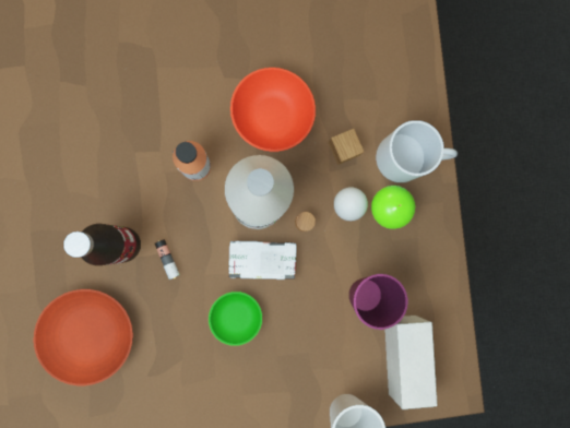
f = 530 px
As far as I can tell, the bottle near x=191, y=161 is 30.4 in from the camera.
As far as I can tell, the block near x=411, y=363 is 32.5 in from the camera.
As far as I can tell, the ball near x=351, y=203 is 34.1 in from the camera.
As far as I can tell, the bowl near x=83, y=337 is 34.6 in from the camera.
As far as I can tell, the spot at x=529, y=323 is 72.1 in from the camera.
